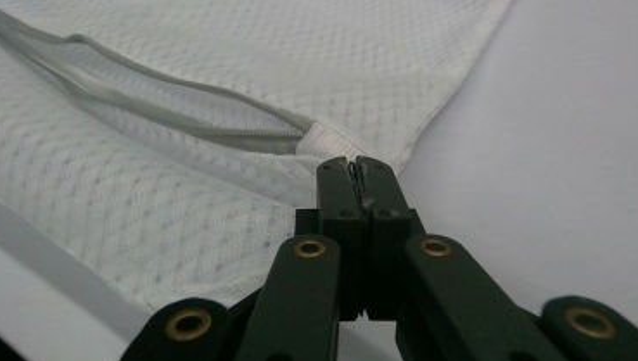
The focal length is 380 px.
1. What depth does the camera see the surface at (391, 204) at (cm)? No need to be exact. Digits only.
8
2. Say the depth of the zipper at pixel (177, 118). Measure in cm. No need to be exact. Digits only.
19
3. the depth at the surface at (490, 14) (cm)? No need to be exact. Digits only.
24
4. depth of the surface at (322, 87)
Measure in cm. No need to be exact. Digits only.
20
5. Depth estimate for the surface at (455, 111), please. Measure in cm. No need to be exact. Digits only.
19
